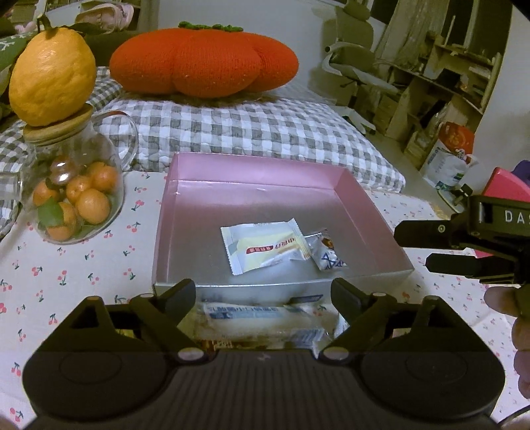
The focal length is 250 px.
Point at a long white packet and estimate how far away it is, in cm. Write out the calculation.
Pixel: (252, 247)
Edges: (226, 251), (302, 235)
Size in pixels = √((302 - 226)² + (251 - 235)²) = 78 px
True size ≈ 8.2 cm
Distance from the camera = focal length × true size / size in pixels = 250 × 8.2 / 78 = 26.3 cm
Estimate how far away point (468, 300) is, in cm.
26.8
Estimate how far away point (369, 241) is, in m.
0.30
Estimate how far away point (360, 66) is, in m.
1.57
